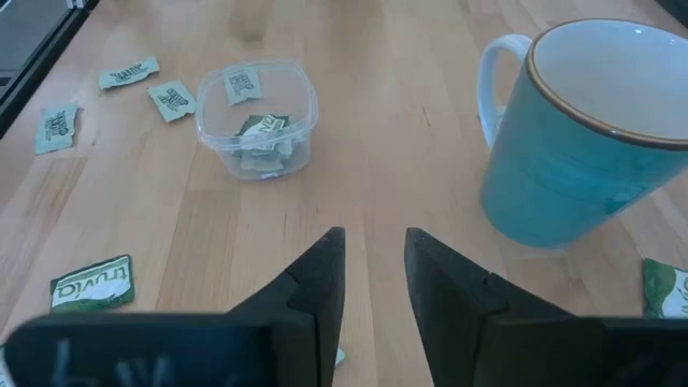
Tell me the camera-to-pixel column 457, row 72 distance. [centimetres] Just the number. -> 35.6
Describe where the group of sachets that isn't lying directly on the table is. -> Those sachets are in the clear plastic container.
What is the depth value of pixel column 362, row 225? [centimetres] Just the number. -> 25.6
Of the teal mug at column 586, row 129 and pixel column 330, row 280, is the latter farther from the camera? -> No.
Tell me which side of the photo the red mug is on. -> The mug is teal, not red; it's on the right.
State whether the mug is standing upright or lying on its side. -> Standing upright.
